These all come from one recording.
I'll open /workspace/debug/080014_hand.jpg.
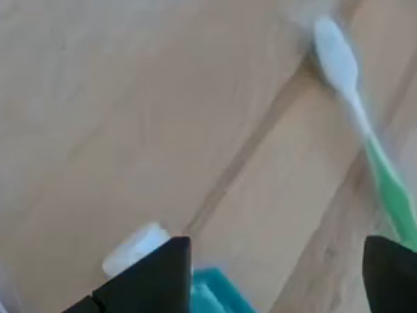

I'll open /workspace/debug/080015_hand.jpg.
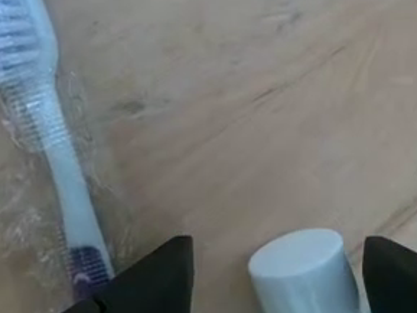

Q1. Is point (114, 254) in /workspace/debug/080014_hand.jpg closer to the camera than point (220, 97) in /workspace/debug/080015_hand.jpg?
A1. no

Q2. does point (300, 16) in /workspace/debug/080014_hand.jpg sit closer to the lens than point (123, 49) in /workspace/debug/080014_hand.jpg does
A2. no

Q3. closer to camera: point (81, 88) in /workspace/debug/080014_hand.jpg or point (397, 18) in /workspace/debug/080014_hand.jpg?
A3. point (81, 88) in /workspace/debug/080014_hand.jpg

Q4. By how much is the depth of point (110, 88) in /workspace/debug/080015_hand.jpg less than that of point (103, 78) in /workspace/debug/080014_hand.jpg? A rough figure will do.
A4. 69 mm

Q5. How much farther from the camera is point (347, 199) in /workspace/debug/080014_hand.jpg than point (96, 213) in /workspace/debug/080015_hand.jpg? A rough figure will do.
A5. 105 mm

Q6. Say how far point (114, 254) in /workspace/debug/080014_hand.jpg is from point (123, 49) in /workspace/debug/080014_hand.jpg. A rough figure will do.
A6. 72 mm

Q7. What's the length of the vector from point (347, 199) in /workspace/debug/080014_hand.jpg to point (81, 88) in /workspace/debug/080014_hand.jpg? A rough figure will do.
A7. 118 mm

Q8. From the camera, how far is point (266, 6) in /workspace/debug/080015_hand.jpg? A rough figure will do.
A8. 102 mm

